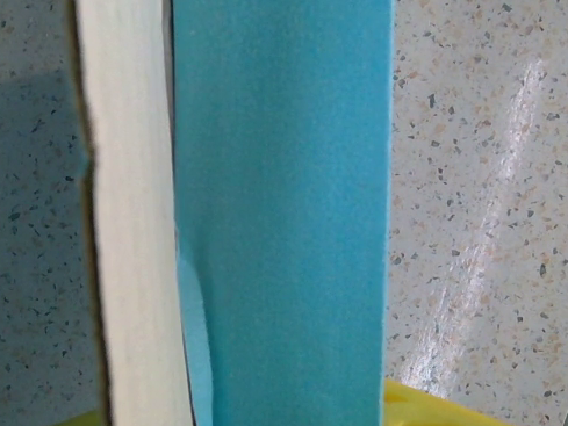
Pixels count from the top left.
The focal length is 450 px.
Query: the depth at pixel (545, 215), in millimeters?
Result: 189 millimeters.
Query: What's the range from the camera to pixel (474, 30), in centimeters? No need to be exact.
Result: 19 centimeters.
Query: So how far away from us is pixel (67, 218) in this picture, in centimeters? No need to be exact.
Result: 19 centimeters.
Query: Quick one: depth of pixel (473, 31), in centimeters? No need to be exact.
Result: 19 centimeters.
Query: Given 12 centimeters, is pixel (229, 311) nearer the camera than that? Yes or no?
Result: Yes.
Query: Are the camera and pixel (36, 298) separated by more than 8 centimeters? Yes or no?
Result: Yes.
